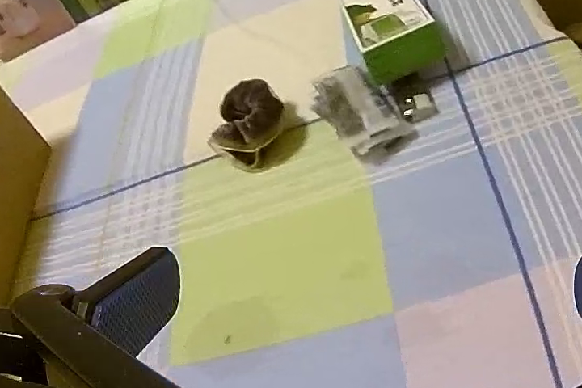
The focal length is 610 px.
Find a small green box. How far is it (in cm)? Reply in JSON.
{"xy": [399, 40], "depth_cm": 41.7}
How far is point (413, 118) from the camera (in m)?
0.42
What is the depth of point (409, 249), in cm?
35.5
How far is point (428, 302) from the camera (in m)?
0.33
